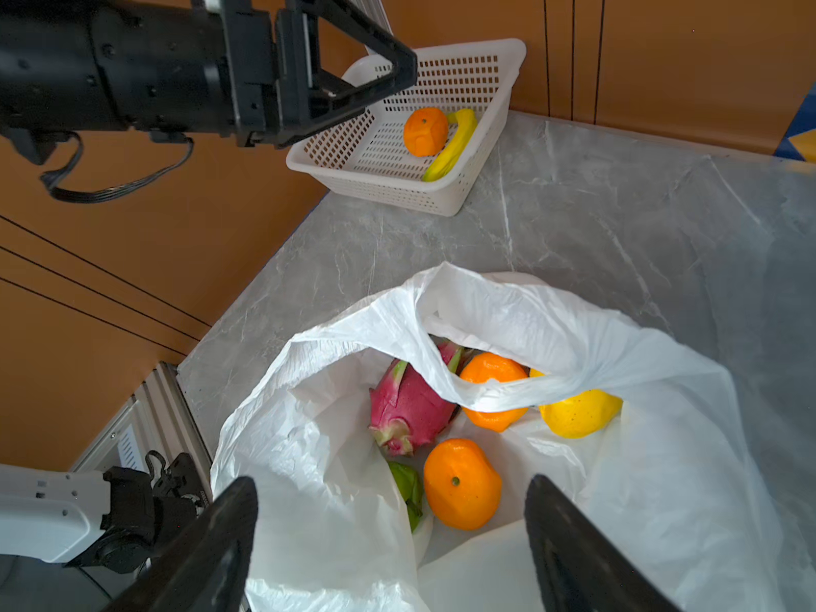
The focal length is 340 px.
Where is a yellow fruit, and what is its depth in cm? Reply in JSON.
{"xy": [580, 415], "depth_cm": 29.3}
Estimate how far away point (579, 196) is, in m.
0.454
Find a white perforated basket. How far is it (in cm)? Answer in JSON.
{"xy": [358, 158], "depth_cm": 68.7}
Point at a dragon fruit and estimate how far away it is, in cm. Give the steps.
Location: (409, 411)
Endpoints: (376, 388), (434, 439)
Apparent size = √((434 − 376)² + (439 − 388)²) = 77 px
Physical size ≈ 7.6 cm
Depth = focal length × physical size / apparent size = 340 × 7.6 / 77 = 33.6 cm
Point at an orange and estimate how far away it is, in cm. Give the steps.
Location: (464, 485)
Endpoints: (429, 506), (490, 464)
Apparent size = √((490 − 429)² + (506 − 464)²) = 74 px
Physical size ≈ 6.8 cm
Depth = focal length × physical size / apparent size = 340 × 6.8 / 74 = 31.2 cm
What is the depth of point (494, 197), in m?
0.511
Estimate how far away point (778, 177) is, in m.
0.366
